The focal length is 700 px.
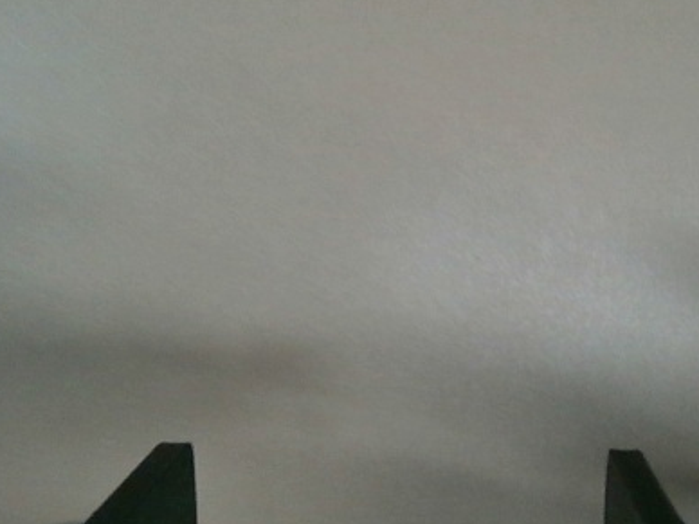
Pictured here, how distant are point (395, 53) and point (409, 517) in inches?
7.03

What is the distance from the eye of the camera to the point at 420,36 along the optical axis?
0.26 meters

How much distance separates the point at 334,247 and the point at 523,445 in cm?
11.1

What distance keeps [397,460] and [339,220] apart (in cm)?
9.4

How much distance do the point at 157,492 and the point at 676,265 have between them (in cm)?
23.4

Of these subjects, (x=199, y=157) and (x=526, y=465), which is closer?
(x=199, y=157)

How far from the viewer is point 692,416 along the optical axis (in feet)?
0.96

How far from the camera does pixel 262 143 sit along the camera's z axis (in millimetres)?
257

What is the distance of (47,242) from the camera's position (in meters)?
0.25

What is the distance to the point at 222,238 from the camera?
0.26 meters

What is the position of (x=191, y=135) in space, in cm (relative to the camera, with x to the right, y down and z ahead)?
(-5.5, -4.5, 25.4)

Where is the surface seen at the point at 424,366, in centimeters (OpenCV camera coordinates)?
(2.9, 4.0, 27.1)

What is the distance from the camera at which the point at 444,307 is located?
271 millimetres

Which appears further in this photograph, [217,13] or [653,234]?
[653,234]

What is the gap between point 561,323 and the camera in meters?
0.28

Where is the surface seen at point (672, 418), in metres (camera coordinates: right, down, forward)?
(0.140, 0.068, 0.290)

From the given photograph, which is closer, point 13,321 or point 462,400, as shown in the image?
point 13,321

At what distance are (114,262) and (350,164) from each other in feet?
0.29

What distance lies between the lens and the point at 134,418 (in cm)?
25.6

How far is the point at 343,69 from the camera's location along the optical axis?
0.26 meters

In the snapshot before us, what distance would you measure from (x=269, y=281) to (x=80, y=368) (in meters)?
0.07
